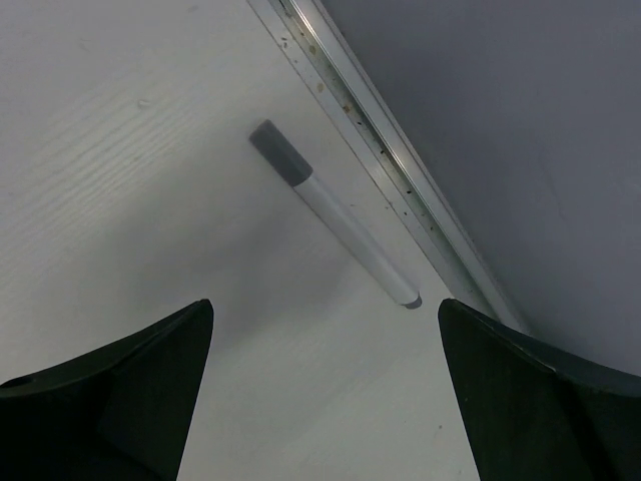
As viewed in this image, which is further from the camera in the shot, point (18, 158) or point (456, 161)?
point (456, 161)

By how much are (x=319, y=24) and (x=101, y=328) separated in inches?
6.78

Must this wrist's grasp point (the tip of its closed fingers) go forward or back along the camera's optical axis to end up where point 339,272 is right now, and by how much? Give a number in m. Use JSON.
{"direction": "forward", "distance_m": 0.052}

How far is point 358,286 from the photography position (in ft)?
0.678

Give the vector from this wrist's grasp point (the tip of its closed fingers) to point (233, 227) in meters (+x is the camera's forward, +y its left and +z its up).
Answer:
(0.031, 0.042, 0.026)

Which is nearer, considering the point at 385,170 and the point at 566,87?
the point at 566,87

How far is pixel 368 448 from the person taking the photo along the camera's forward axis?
0.224 m

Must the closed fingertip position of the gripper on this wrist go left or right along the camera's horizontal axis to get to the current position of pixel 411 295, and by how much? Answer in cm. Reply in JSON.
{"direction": "right", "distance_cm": 4.6}

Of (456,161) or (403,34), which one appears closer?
(403,34)

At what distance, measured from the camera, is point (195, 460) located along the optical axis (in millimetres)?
190

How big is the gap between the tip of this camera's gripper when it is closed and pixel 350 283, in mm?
57

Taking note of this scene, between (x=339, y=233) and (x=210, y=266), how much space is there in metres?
0.064

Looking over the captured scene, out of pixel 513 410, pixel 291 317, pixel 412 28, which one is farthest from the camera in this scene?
pixel 291 317

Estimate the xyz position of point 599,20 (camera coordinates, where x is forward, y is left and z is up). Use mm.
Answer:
(114, -79, 66)

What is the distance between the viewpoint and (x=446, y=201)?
22.8cm

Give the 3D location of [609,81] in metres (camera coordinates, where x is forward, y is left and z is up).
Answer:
(0.124, -0.089, 0.052)

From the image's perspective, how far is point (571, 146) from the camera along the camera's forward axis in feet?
0.499

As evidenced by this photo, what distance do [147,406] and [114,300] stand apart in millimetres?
87

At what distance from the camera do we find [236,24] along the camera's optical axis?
168mm

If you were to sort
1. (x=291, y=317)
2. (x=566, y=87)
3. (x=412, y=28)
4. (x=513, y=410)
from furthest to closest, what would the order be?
(x=291, y=317) > (x=412, y=28) > (x=566, y=87) > (x=513, y=410)

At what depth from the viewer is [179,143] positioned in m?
0.167

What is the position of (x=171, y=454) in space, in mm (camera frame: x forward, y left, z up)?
(111, 45, -59)

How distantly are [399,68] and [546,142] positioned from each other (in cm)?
7.7

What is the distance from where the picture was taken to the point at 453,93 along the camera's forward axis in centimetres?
17.9

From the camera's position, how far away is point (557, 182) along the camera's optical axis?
0.171m

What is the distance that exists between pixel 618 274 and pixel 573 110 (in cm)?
9.1

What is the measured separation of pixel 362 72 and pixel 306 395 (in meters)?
0.171
